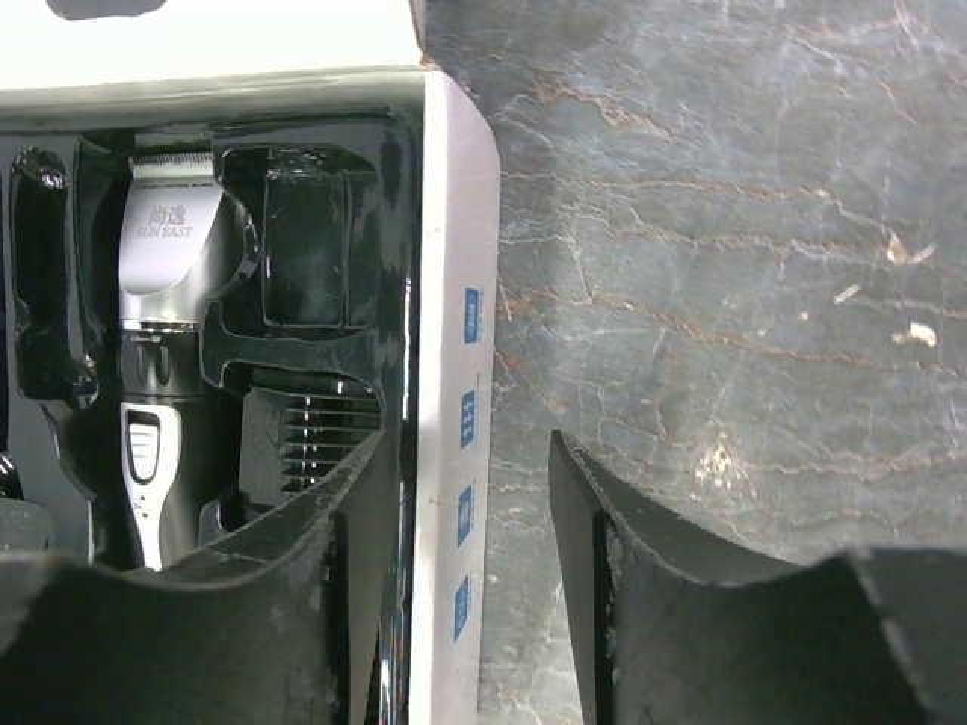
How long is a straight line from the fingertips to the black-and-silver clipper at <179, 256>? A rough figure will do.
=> 11 centimeters.
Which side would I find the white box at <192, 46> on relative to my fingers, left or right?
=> Left.
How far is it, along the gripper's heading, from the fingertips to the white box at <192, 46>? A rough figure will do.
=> 9 centimeters.
